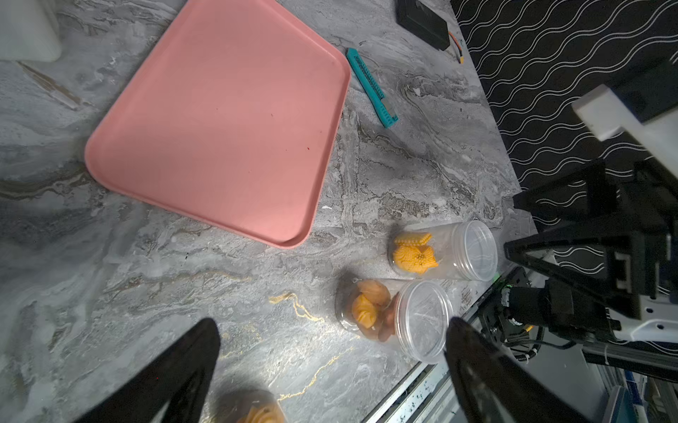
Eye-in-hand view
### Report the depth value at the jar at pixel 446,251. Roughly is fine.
About 299 millimetres.

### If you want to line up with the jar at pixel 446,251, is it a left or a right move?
Right.

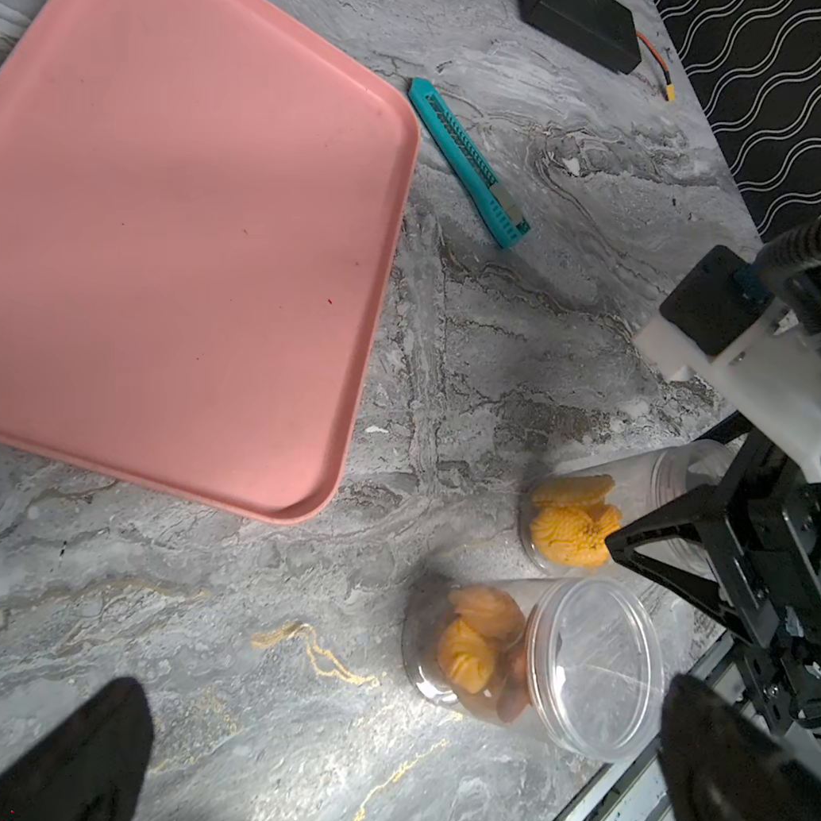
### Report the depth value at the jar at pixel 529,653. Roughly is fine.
About 212 millimetres.

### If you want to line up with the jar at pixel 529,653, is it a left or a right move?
Right.

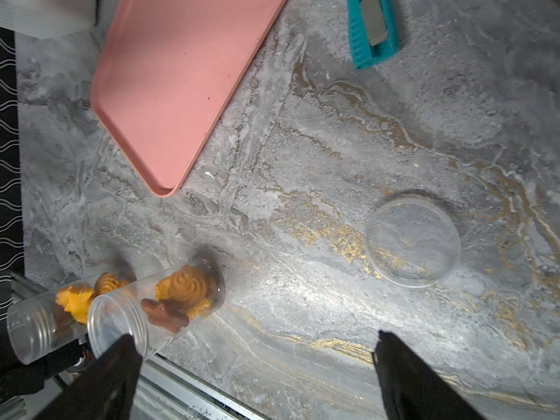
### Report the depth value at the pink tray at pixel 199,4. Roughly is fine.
About 306 millimetres.

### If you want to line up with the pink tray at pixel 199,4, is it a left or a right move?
Left.

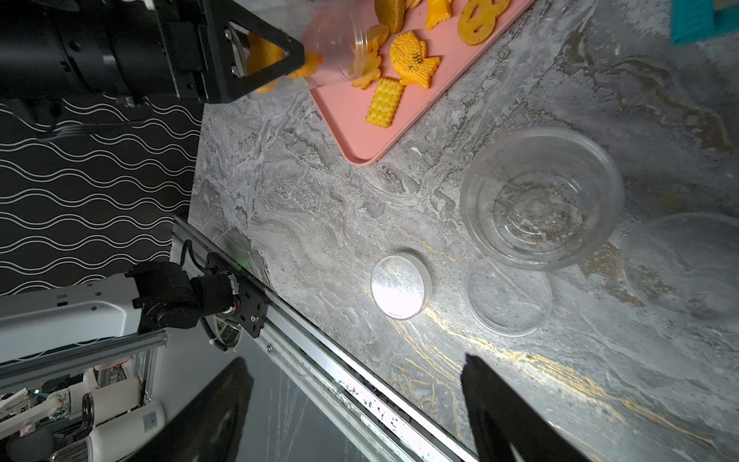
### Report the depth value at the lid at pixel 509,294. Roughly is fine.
About 225 millimetres.

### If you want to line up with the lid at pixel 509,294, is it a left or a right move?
Right.

